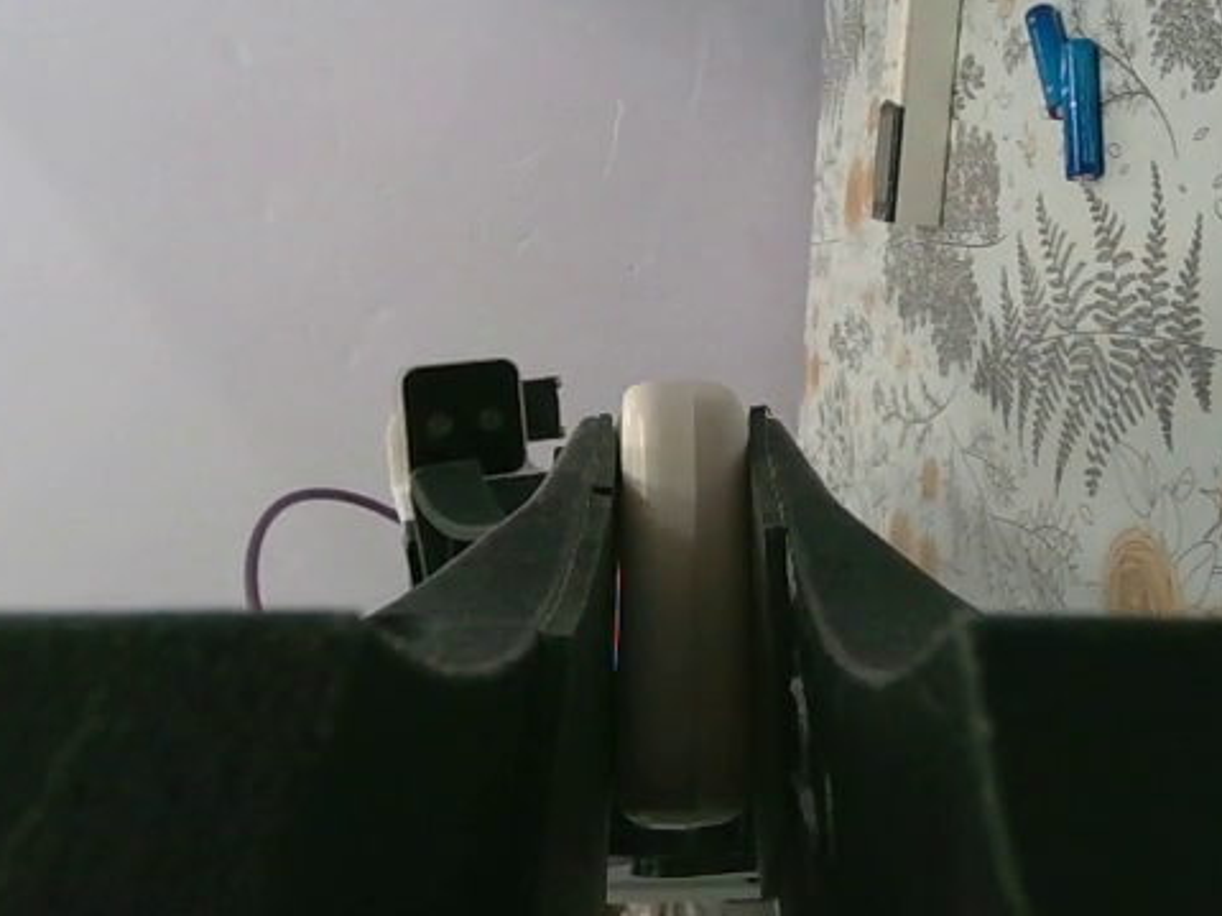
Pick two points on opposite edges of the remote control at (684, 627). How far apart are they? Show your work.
Physical size ~ 4.9 cm
Opposite edges: (684, 381), (684, 827)
Size in the image = 827 - 381 = 446 px
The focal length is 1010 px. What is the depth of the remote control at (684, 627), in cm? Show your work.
Distance = focal length * physical size / size in the image = 1010 * 4.9 / 446 = 11.1 cm
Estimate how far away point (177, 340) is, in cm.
72.3
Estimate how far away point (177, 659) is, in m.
0.034
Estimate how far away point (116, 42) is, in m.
0.699
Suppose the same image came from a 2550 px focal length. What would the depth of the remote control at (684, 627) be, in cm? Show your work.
Distance = focal length * physical size / size in the image = 2550 * 4.9 / 446 = 28.0 cm
